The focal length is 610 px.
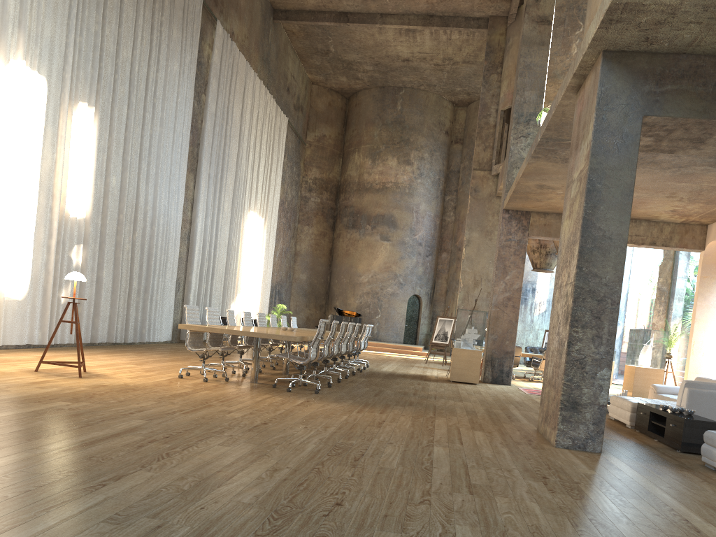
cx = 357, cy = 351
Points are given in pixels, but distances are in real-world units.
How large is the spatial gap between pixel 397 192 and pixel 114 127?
1672cm

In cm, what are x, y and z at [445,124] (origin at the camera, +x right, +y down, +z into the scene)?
(396, -1034, 2792)

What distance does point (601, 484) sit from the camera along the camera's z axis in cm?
461

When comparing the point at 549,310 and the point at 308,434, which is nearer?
the point at 308,434

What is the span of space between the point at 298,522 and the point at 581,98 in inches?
228

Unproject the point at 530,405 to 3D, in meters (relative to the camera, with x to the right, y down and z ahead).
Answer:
(2.74, 0.86, 9.76)

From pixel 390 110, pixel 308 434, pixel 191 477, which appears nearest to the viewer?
pixel 191 477

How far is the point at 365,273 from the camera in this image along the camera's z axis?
2750 centimetres

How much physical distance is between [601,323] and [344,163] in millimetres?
24529

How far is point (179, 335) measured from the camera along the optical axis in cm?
1656

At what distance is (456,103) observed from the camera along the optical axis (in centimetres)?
2820

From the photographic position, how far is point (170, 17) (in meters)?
13.8

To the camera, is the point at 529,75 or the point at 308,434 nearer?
the point at 308,434

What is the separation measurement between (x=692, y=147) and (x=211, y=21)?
13994 mm

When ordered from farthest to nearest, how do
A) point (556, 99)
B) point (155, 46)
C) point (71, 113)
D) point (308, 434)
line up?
point (155, 46) > point (71, 113) > point (556, 99) > point (308, 434)

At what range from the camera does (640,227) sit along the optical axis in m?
13.1

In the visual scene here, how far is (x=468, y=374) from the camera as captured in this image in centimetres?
1282

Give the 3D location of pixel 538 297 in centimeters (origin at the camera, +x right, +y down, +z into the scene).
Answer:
(791, -237, 2690)

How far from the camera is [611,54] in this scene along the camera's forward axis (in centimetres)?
587

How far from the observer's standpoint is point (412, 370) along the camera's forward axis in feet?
50.7

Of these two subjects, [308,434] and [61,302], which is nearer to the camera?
[308,434]

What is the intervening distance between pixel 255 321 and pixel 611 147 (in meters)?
15.4

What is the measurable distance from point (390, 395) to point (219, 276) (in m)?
10.9
